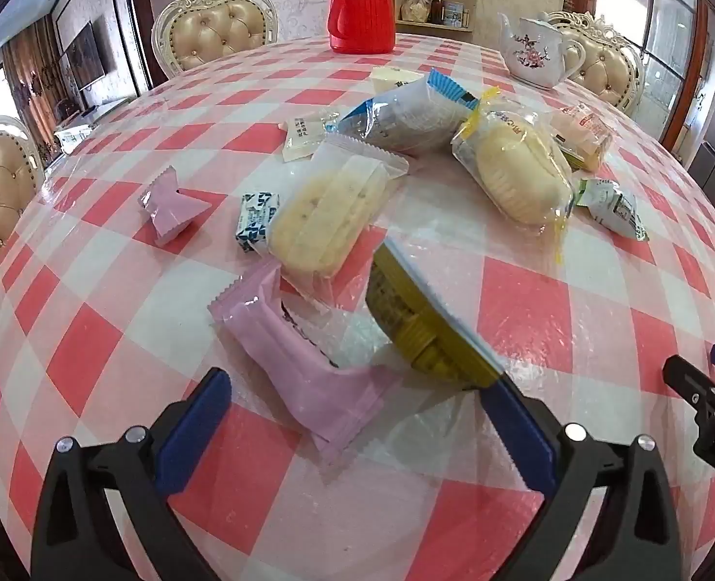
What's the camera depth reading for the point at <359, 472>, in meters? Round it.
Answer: The point at <359, 472> has a depth from the camera of 0.09 m.
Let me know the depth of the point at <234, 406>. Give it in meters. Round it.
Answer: The point at <234, 406> has a depth from the camera of 0.11 m.
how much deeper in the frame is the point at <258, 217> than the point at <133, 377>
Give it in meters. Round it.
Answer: The front-to-back separation from the point at <133, 377> back to the point at <258, 217> is 0.04 m.
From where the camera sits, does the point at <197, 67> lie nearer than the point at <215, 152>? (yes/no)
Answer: No
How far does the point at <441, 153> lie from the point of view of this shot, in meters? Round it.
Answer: The distance between the camera and the point at <441, 153> comes out to 0.21 m.
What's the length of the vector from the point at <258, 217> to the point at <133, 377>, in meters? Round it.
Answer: The straight-line distance between the point at <258, 217> and the point at <133, 377> is 0.11 m.
